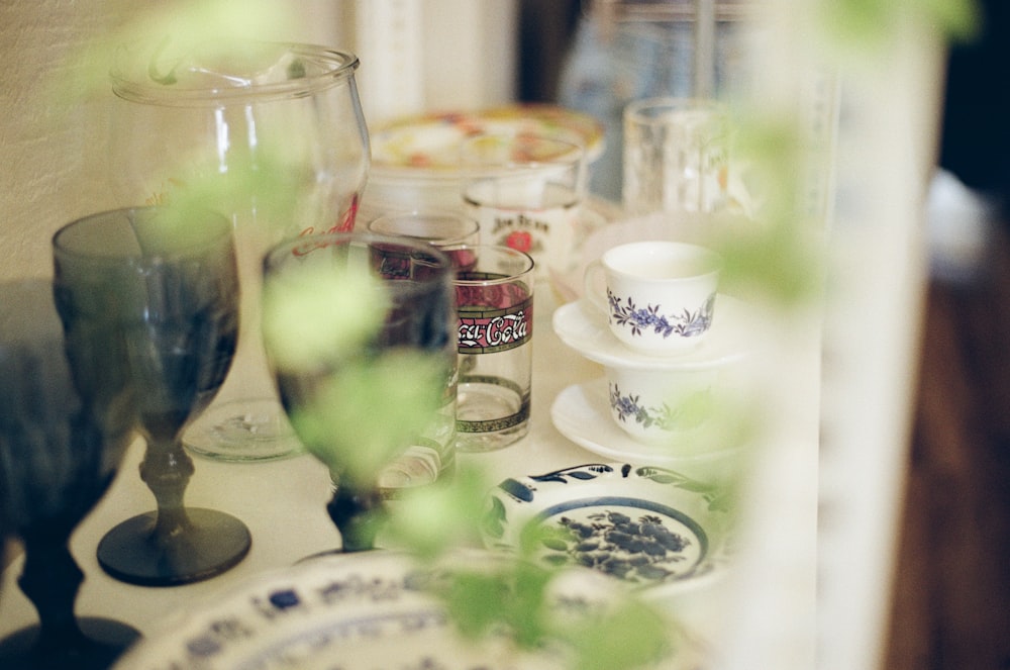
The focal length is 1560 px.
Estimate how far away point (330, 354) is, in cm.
68.2
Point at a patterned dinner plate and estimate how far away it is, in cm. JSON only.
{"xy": [617, 523], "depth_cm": 82.4}
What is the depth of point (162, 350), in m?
0.722
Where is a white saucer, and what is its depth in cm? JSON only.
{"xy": [619, 355], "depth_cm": 87.9}
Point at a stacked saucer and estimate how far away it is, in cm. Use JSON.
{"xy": [655, 391], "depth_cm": 87.9}
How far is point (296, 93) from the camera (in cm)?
83.3
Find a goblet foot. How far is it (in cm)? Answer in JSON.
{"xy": [175, 552], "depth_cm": 77.7}
